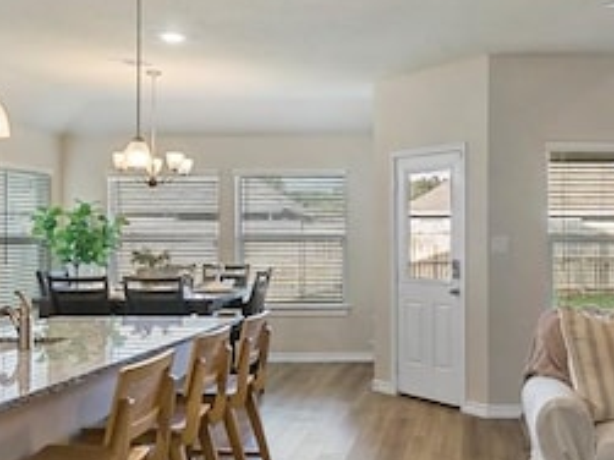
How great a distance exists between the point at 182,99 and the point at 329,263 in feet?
7.14

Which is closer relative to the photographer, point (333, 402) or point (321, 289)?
point (333, 402)

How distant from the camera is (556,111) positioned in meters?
5.62

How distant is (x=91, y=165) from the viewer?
29.7ft

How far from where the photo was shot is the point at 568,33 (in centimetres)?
494

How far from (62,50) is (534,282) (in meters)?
3.75

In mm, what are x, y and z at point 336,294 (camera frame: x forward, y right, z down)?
(8479, 343, 675)

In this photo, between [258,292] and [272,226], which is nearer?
[258,292]

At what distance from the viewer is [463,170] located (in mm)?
5898

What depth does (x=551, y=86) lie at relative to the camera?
5618 millimetres

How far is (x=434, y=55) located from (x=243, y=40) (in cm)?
134

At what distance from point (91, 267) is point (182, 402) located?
517 cm

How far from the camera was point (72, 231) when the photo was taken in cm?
807

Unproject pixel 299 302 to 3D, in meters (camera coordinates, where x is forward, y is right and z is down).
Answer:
(8.52, -0.03, 0.75)

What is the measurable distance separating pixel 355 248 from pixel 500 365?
2.97 m

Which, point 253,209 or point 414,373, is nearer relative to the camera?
point 414,373

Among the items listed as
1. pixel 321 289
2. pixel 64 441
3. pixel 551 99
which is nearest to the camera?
pixel 64 441

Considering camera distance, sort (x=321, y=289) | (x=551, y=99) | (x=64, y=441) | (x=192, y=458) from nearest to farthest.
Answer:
(x=64, y=441), (x=192, y=458), (x=551, y=99), (x=321, y=289)

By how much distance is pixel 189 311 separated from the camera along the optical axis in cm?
601

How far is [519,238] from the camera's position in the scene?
18.7ft

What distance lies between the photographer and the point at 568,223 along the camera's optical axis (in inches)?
223

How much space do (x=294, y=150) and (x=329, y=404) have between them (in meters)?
3.11

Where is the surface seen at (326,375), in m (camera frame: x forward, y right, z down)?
(7.65, 0.22, 1.36)
